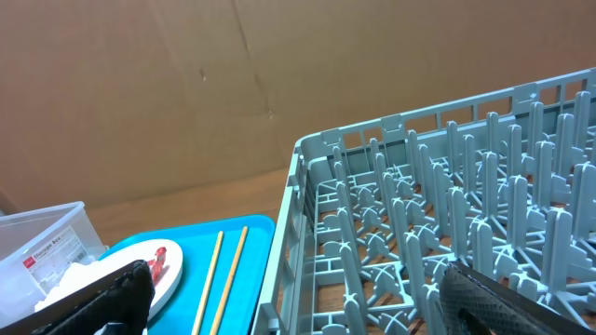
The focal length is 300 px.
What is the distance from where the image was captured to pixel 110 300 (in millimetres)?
75

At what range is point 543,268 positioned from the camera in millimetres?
238

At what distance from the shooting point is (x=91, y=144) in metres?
0.681

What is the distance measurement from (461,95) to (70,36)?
2.419ft

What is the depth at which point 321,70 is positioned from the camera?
54.5 cm

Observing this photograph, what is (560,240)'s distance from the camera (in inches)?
8.65

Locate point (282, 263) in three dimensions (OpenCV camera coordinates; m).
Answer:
(-0.010, 0.079, 0.244)

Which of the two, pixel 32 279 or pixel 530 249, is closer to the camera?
pixel 530 249

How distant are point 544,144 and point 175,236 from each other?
0.507m

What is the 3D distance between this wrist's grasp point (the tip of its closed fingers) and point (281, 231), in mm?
179

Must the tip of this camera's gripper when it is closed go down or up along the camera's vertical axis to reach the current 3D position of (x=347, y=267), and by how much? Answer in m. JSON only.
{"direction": "down", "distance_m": 0.047}

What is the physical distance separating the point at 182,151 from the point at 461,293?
0.648 meters

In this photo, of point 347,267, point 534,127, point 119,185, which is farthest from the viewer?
point 119,185

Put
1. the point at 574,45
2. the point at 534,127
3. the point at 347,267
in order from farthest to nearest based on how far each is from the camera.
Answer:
the point at 574,45
the point at 534,127
the point at 347,267

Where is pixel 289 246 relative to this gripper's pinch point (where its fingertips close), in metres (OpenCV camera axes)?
(-0.005, 0.039, 0.183)

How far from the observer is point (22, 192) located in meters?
0.785

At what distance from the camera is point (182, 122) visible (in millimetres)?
626

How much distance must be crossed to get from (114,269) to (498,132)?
582 mm

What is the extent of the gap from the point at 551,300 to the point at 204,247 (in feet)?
1.330

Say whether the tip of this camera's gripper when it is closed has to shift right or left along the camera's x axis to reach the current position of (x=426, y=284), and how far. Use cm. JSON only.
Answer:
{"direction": "right", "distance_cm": 11.9}

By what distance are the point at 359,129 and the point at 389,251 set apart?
0.665ft

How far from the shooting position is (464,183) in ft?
1.266

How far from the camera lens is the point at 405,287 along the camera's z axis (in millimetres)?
286

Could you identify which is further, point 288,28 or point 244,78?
point 244,78

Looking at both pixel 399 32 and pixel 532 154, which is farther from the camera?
pixel 399 32

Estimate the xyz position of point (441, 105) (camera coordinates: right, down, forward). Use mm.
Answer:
(214, -89, 439)

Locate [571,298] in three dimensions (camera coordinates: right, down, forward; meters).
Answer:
(0.213, 0.102, 0.232)
